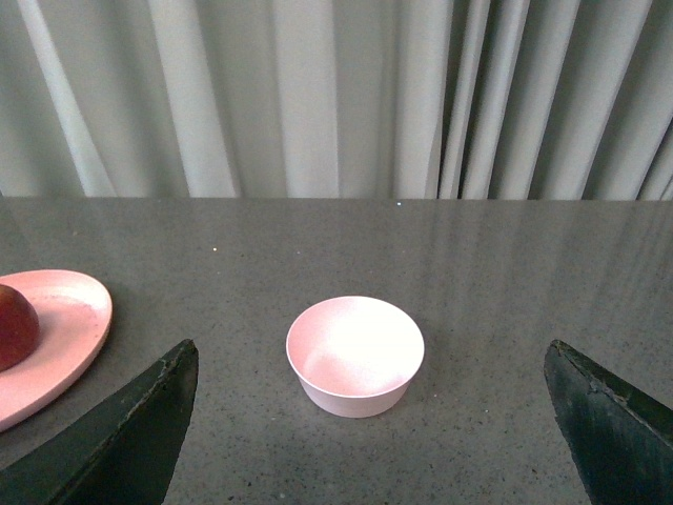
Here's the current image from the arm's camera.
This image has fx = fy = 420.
Prompt: Right or left — which way should the gripper go to back away from the apple?
A: left B: right
Response: B

Prompt: The apple at 16,327 needs to end up where the bowl at 357,357 is; how far left/right, up/down and forward/back should it go by the camera's axes?
A: right: 318 mm / up: 33 mm / forward: 28 mm B: left: 318 mm / up: 33 mm / forward: 28 mm C: left: 318 mm / down: 33 mm / forward: 28 mm D: right: 318 mm / down: 33 mm / forward: 28 mm
Response: D

